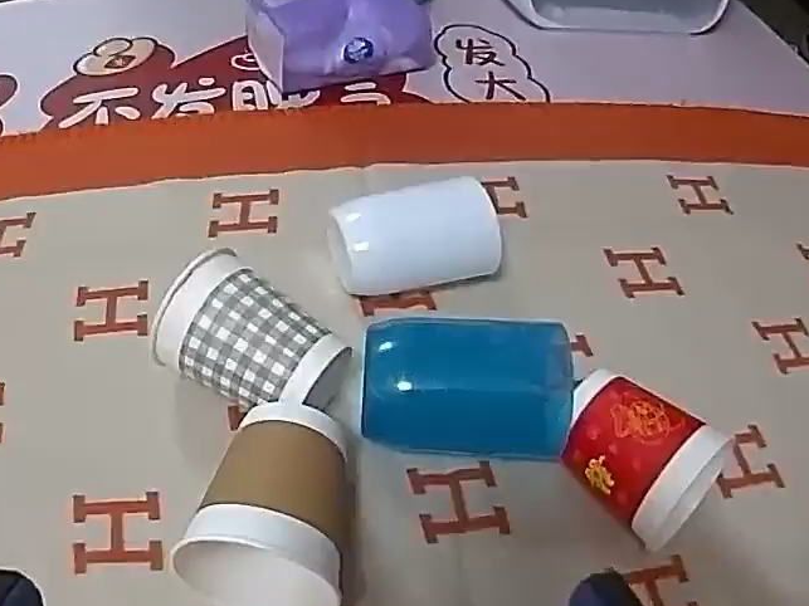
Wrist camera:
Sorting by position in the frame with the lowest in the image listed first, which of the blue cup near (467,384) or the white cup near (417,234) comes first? the blue cup
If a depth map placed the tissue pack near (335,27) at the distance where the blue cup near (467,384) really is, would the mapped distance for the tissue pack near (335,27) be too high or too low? too low
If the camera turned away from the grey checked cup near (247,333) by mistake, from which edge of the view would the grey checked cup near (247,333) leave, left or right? left
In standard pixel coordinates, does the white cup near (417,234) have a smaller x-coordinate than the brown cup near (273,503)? no
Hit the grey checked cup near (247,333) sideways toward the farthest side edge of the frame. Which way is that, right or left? right
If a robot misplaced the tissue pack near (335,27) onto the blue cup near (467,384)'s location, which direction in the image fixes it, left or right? left
